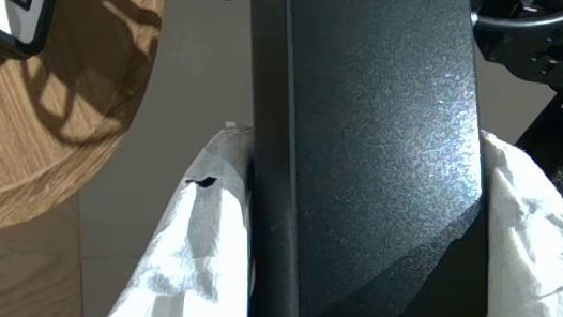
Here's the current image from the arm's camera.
1. From where this photo was taken, how far away is the spot at pixel (100, 262)?
1.26 m
2. How much farther than the spot at pixel (31, 121) is the spot at pixel (157, 171) from the camera?
0.85 m
3. Give me the depth of the spot at pixel (332, 223).
0.10 m
4. Please tell me the depth of the spot at pixel (109, 214) as seen from the camera.
1.27 m
